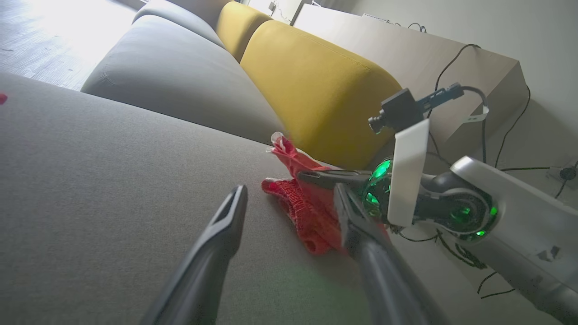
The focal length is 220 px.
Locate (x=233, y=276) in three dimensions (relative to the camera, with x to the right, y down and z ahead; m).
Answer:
(-0.054, 0.102, 0.213)

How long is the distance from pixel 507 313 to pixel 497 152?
1.838 feet

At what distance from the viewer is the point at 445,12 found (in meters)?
1.094

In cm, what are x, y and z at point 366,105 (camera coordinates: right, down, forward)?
(26.1, -22.4, 73.9)

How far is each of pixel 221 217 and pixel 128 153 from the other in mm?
247

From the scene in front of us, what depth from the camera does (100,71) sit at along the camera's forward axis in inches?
19.33

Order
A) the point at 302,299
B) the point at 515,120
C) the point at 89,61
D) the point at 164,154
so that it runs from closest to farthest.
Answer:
the point at 302,299 → the point at 164,154 → the point at 515,120 → the point at 89,61

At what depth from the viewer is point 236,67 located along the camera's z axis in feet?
3.731

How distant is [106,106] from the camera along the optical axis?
12.50 inches

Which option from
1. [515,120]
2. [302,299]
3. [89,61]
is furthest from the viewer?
[89,61]

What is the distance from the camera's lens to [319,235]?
286 mm

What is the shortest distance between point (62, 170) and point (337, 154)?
738 millimetres

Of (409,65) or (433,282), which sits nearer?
(433,282)

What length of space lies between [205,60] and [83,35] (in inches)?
48.44

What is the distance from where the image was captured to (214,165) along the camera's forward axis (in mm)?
329

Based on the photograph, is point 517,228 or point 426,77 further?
point 426,77

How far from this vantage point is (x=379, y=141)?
2.796 feet

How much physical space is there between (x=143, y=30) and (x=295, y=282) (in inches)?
41.62

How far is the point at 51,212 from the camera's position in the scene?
0.170m

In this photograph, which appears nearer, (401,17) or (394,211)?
(394,211)

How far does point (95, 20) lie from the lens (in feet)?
5.639

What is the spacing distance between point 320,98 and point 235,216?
0.753 meters

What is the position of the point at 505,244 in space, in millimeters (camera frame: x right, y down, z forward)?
(177, 60, 171)
